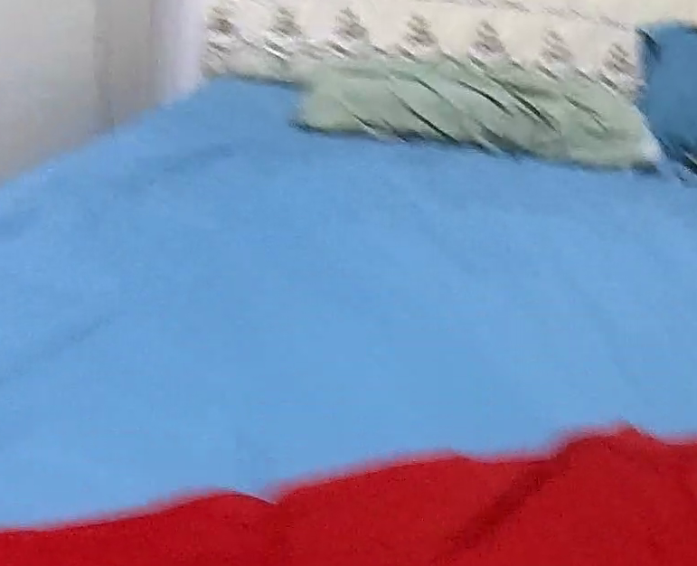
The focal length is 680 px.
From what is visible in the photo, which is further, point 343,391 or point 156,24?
point 156,24

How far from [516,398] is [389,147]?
0.715 m

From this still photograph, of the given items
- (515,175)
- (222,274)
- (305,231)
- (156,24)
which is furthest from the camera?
(156,24)

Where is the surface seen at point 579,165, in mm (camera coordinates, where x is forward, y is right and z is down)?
(1111, 396, -219)

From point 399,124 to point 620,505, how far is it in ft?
3.063

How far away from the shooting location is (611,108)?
1.161m

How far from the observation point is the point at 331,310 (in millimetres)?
507

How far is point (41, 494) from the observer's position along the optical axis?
0.981 ft

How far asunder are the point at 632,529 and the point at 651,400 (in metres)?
0.146

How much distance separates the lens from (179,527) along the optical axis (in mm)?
288

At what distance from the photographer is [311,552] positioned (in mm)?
279

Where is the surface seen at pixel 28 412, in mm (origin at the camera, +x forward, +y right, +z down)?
(361, -192, 69)

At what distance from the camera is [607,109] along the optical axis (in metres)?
1.156

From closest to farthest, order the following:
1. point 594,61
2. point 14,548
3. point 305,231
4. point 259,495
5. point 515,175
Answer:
point 14,548, point 259,495, point 305,231, point 515,175, point 594,61

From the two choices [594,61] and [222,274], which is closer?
[222,274]

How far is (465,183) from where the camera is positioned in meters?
0.906

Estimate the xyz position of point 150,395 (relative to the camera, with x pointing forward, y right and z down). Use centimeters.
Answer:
(38.8, -12.0, 6.5)

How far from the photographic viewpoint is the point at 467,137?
1.149 metres

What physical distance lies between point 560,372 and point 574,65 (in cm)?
119.9

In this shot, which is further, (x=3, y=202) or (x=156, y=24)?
(x=156, y=24)

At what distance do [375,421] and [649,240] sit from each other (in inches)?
21.17

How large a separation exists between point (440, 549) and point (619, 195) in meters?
0.803

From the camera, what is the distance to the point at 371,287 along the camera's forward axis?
554 mm
